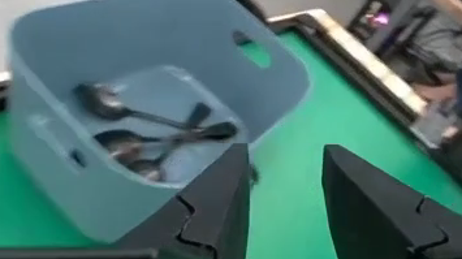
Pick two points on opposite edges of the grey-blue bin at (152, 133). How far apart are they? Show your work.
Real span ≈ 28.1 cm
Edges: (19, 161), (248, 11)
Span in the image = √((248 − 19)² + (161 − 11)²) = 274 px
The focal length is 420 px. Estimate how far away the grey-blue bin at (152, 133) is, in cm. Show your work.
Distance from the camera = focal length × real span ÷ span in the image = 420 × 28.1 ÷ 274 = 43.1 cm
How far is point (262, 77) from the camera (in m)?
0.493
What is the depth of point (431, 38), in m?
3.087
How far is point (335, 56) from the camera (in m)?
0.783
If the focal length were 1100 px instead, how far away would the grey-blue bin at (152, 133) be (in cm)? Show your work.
Distance from the camera = focal length × real span ÷ span in the image = 1100 × 28.1 ÷ 274 = 112.8 cm
